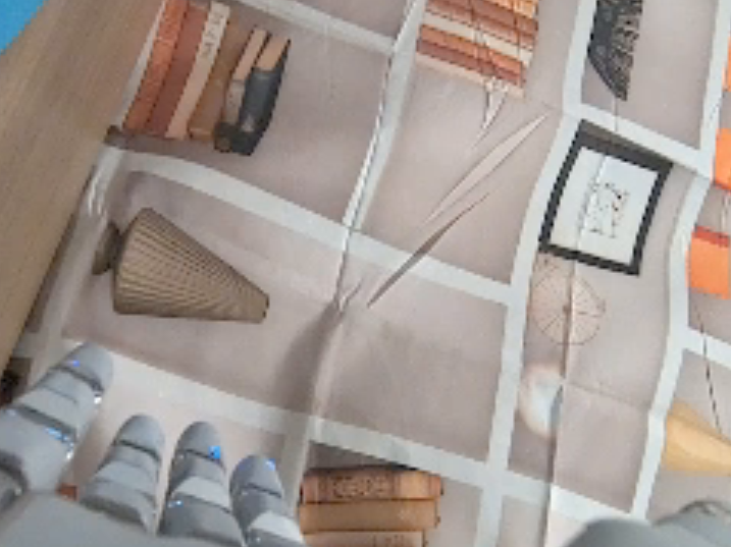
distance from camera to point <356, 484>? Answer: 50.9cm
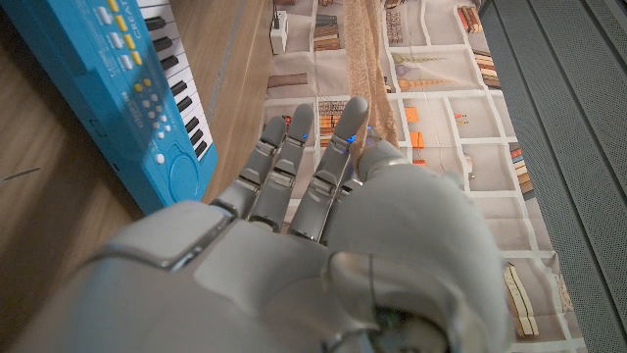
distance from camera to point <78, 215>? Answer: 20.8cm
